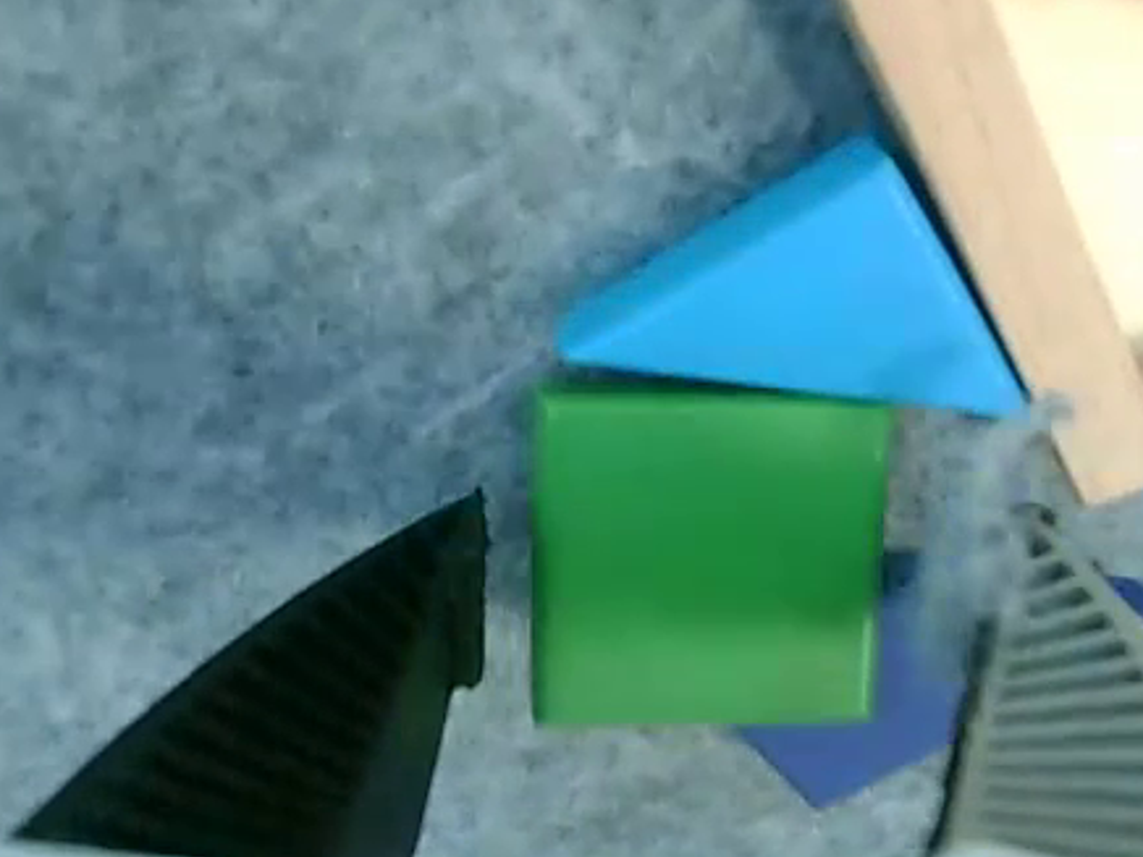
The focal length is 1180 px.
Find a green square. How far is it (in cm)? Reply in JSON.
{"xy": [709, 551], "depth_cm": 12.0}
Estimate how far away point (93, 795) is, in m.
0.085
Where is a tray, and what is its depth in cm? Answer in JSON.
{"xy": [900, 9], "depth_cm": 9.5}
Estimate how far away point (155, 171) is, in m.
0.109
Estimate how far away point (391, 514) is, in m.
0.134
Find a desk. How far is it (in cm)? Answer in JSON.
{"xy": [85, 111], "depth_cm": 10.6}
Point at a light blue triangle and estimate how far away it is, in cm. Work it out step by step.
Pixel: (803, 297)
Edges: (786, 388), (812, 162)
Size in pixels = sqrt((812 - 786)^2 + (388 - 162)^2) = 227 px
Physical size: about 2.2 cm
Distance from the camera = focal length * physical size / size in pixels = 1180 * 2.2 / 227 = 11.4 cm
